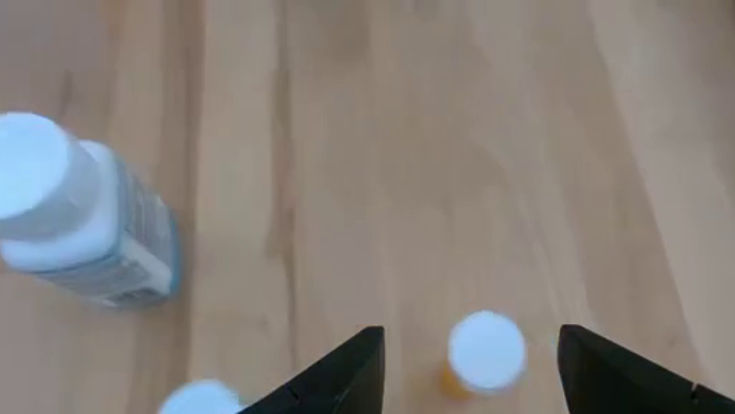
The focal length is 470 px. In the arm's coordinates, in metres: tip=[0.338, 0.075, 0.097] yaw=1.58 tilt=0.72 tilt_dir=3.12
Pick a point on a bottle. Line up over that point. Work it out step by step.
Bottle: at (81, 225)
Going straight down, the gripper lands at: (454, 369)
Error right in the picture ≈ -0.127 m
Error up in the picture ≈ 0.045 m
Picture right, in the arm's axes = (cos(yaw), sin(yaw)) = (cos(1.58), sin(1.58)) = (-0.009, 1.000)
Picture up, in the arm's axes = (-sin(yaw), cos(yaw)) = (-1.000, -0.009)
Move = error right · picture right + error up · picture up = -0.127 · (-0.009, 1.000) + 0.045 · (-1.000, -0.009) = (-0.044, -0.127) m
New position = tip + move = (0.338, 0.075) + (-0.044, -0.127) = (0.294, -0.052) m
Distance to move = √((-0.044)² + (-0.127)²) = 0.134 m
Lined up before moving (within 0.02 m)? 0.134 ≥ 0.02, so no
